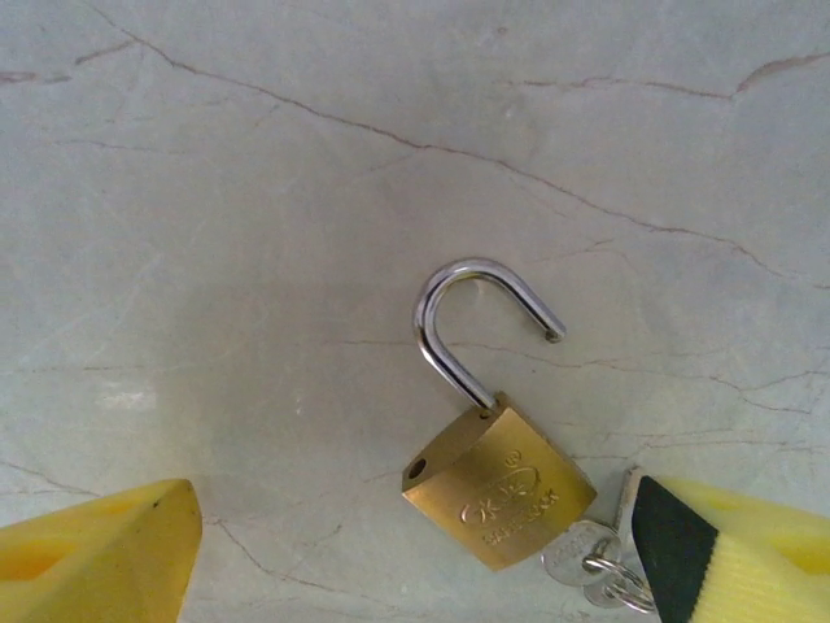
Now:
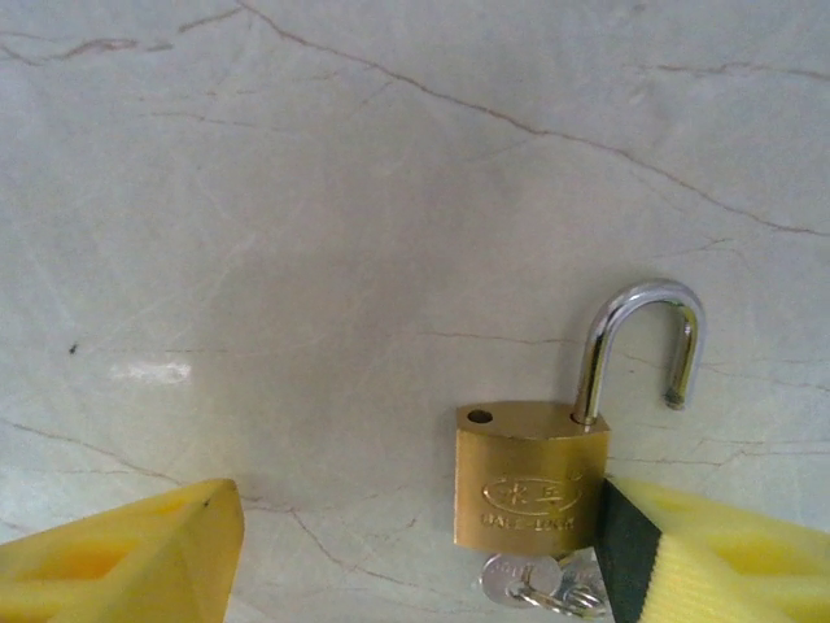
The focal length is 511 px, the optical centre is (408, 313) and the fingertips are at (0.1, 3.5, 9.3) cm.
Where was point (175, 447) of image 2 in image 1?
[100, 463]
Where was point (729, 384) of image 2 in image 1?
[627, 380]
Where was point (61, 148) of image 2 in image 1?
out of view
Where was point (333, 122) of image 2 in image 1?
[228, 144]
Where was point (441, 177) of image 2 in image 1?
[334, 192]
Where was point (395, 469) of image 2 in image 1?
[317, 475]
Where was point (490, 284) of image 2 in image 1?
[390, 292]
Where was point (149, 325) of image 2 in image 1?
[66, 344]
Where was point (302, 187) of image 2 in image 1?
[203, 206]
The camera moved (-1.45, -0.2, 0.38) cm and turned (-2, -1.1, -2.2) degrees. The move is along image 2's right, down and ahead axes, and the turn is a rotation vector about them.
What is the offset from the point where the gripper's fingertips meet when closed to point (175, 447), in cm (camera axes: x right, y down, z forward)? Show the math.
Same point in image 1: (100, 463)
Lens distortion: small
With the camera's turn undone = (100, 463) rotated by (2, 1.1, 2.2) degrees = (111, 431)
Shift in x = 111 - 175 = -64 px
Pixels from centre = 111 - 408 = -297 px
Depth = (focal length * move right - pixels from centre * move ahead) / shift = (511 * (-1.45) - (-297) * 0.38) / (-64) = (-740.95 - (-112.86)) / (-64) = -628.09 / (-64) = 9.8 cm
Right of the camera = (x - centre x) * depth / focal length = (175 - 408) * 9.8 / 511 = -4.5 cm
Down from the camera = (y - centre y) * depth / focal length = (447 - 313) * 9.8 / 511 = 2.6 cm
Offset = (right, down, depth) - fingertips = (-4.5, 2.6, 9.8) - (0.1, 3.5, 9.3) = (-4.6, -0.9, 0.5) cm
Is that point where the fingertips would close? maybe
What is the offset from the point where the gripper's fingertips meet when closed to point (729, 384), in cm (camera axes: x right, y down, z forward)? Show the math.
Same point in image 1: (627, 380)
Lens distortion: small
With the camera's turn undone = (627, 380) rotated by (2, 1.1, 2.2) degrees = (635, 371)
Shift in x = 635 - 729 = -94 px
Pixels from centre = 635 - 408 = 227 px
Depth = (focal length * move right - pixels from centre * move ahead) / shift = (511 * (-1.45) - 227 * 0.38) / (-94) = (-740.95 - 86.26) / (-94) = -827.21 / (-94) = 8.8 cm
Right of the camera = (x - centre x) * depth / focal length = (729 - 408) * 8.8 / 511 = 5.5 cm
Down from the camera = (y - centre y) * depth / focal length = (384 - 313) * 8.8 / 511 = 1.2 cm
Offset = (right, down, depth) - fingertips = (5.5, 1.2, 8.8) - (0.1, 3.5, 9.3) = (5.4, -2.3, -0.5) cm
Is that point where the fingertips would close? no
